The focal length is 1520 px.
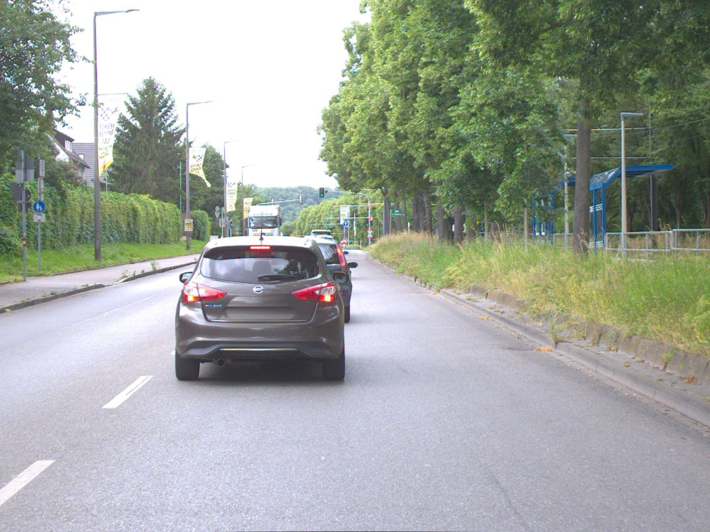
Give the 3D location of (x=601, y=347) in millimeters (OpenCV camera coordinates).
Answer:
(3197, 1046, 19721)

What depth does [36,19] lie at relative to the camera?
1454 inches

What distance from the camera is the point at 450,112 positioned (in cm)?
5506

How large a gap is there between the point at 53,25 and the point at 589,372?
26.5 m

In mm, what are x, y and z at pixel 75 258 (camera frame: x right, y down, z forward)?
(-10761, -285, 58383)

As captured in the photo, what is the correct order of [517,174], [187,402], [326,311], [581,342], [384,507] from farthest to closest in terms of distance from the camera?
[517,174]
[581,342]
[326,311]
[187,402]
[384,507]

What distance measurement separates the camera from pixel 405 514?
8.57 m

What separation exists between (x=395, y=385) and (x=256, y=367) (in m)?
1.45

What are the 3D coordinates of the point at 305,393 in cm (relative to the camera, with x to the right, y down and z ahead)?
(-48, 124, 1496)

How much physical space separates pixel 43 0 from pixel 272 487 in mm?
35518

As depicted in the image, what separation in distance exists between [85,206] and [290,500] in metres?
59.3

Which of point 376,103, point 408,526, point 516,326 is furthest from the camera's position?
point 376,103

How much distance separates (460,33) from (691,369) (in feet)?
53.2

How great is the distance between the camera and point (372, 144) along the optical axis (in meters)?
75.5

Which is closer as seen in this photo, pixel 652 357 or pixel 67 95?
pixel 652 357

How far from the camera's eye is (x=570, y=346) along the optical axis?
67.0 ft

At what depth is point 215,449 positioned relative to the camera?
11.1 meters

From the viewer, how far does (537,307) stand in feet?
88.0

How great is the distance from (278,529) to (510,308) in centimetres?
2199

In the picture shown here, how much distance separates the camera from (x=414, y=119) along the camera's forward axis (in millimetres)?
57151

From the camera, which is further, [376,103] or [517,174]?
[376,103]

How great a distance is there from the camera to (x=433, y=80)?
5682cm
